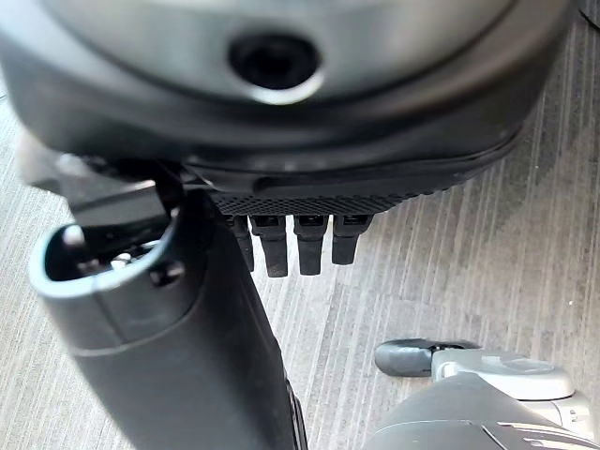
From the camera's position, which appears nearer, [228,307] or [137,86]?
[137,86]

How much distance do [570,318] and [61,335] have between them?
0.724 m

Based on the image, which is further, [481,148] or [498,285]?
[498,285]

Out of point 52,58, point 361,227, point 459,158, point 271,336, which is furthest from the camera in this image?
point 361,227

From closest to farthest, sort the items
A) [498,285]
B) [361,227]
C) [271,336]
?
[271,336], [361,227], [498,285]

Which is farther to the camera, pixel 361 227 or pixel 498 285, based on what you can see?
pixel 498 285

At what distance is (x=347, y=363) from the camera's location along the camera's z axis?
59.6 centimetres

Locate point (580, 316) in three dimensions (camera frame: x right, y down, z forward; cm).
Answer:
(51.4, 14.8, 50.9)

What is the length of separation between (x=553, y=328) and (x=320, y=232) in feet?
2.020

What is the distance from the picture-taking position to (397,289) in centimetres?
58.8

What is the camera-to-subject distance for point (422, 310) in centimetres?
57.2

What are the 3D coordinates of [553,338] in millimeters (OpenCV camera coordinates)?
(468, 191, 515)

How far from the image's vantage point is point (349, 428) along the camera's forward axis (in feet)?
1.904

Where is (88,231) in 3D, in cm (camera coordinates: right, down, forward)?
(-4.2, -0.1, 5.6)

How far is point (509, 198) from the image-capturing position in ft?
1.848

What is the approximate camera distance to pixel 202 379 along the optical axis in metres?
0.061

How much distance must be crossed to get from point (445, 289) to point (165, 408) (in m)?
0.603

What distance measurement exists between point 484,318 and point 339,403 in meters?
0.336

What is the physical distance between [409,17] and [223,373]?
0.245 ft

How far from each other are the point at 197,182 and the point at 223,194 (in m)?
0.011

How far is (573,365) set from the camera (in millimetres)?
501

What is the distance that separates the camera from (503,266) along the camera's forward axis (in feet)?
1.801

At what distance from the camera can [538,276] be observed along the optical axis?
21.02 inches
